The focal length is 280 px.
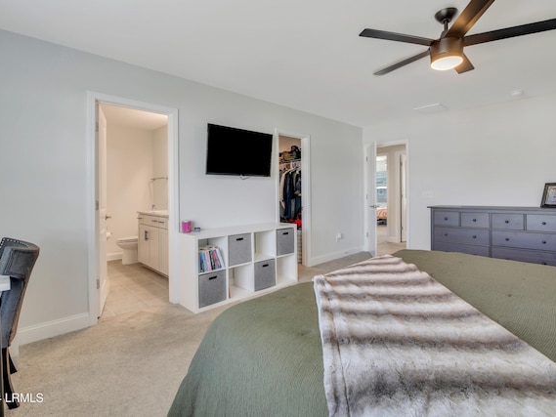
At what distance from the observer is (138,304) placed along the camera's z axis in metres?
2.92

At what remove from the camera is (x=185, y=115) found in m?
3.00

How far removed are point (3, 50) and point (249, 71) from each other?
1.93 meters

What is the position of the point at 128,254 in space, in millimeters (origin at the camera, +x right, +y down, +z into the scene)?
(-2464, 757, 4629)

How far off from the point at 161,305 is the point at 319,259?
2445 mm

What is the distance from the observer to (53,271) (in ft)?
7.52

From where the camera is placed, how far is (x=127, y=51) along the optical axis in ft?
7.97

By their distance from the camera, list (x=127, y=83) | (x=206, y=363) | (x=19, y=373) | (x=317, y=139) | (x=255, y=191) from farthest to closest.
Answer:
(x=317, y=139) → (x=255, y=191) → (x=127, y=83) → (x=19, y=373) → (x=206, y=363)

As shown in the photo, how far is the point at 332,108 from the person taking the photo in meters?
4.12

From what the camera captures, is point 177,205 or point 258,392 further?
point 177,205

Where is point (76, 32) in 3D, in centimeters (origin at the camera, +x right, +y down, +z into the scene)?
(-154, -134, 215)

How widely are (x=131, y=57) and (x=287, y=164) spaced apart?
302 centimetres

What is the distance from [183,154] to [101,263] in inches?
53.1

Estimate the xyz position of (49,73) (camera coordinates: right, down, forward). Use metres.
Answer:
(-1.84, -1.09, 2.26)

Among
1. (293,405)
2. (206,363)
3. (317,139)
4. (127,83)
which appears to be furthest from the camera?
(317,139)

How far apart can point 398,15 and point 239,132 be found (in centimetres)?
193

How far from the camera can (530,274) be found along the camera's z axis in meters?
1.61

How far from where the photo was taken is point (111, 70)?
8.34 ft

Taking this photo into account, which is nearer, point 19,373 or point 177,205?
point 19,373

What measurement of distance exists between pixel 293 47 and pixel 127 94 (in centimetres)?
158

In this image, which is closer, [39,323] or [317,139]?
[39,323]

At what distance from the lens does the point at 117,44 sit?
2.32 m

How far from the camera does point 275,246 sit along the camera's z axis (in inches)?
133
